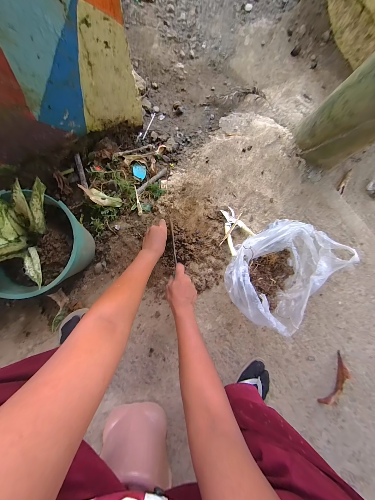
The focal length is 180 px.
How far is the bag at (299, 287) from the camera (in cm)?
51.7
